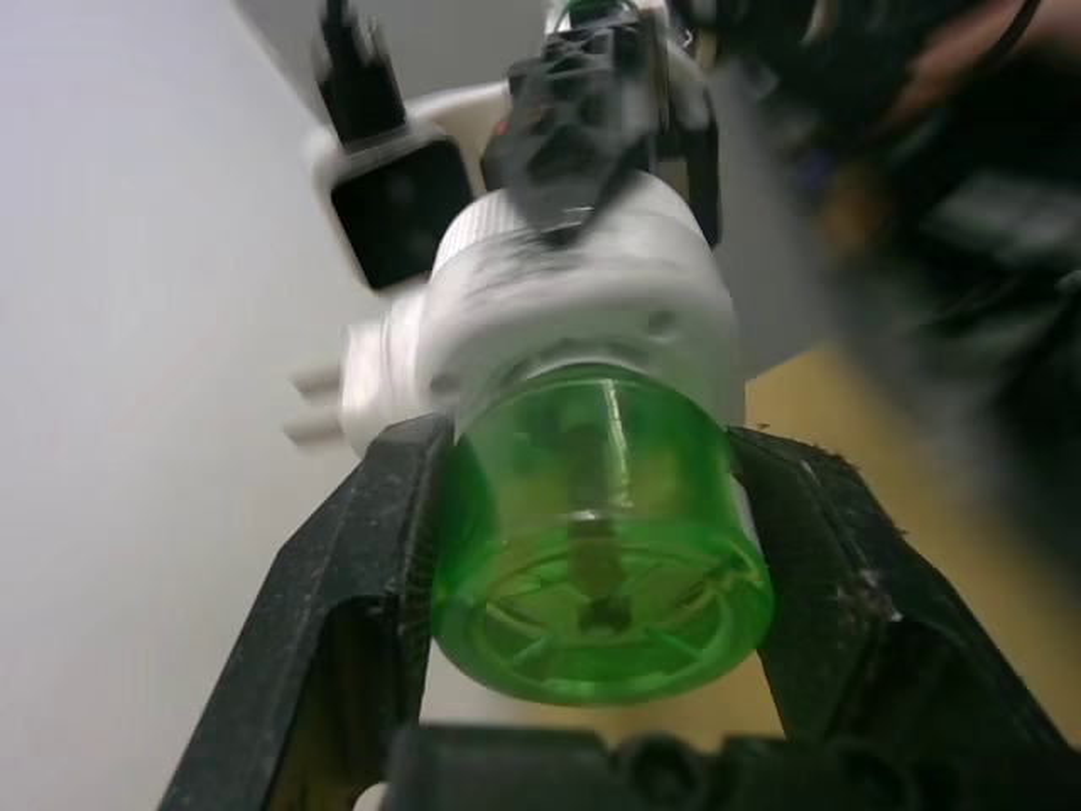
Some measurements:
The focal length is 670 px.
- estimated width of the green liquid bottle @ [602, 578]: 3.7 centimeters
